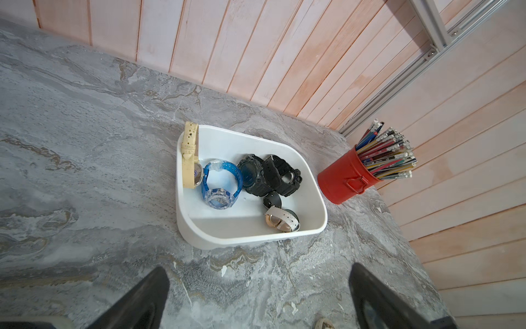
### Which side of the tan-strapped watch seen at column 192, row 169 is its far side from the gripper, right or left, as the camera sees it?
Left

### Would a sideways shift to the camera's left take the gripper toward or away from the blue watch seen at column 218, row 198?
Toward

